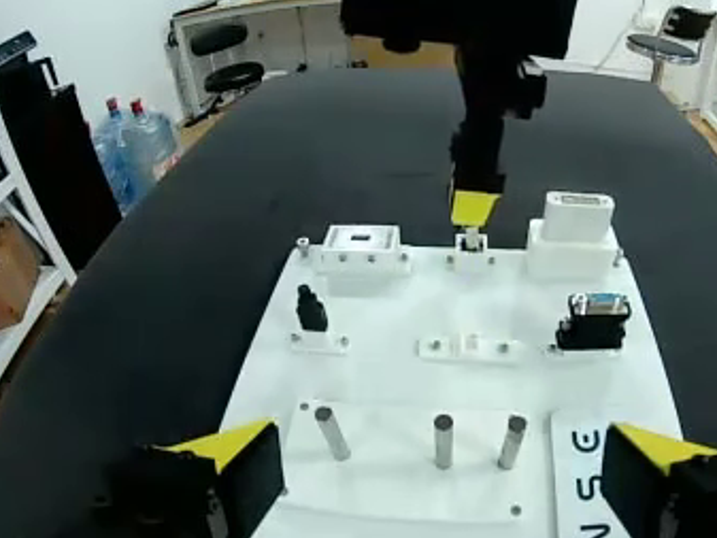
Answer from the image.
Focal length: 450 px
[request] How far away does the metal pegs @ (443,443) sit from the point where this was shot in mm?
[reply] Roughly 181 millimetres
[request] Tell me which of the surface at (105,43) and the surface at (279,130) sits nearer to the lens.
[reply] The surface at (279,130)
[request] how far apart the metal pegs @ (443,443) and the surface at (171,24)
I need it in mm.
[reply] Roughly 2918 millimetres
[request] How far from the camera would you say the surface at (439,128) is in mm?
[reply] Roughly 504 millimetres
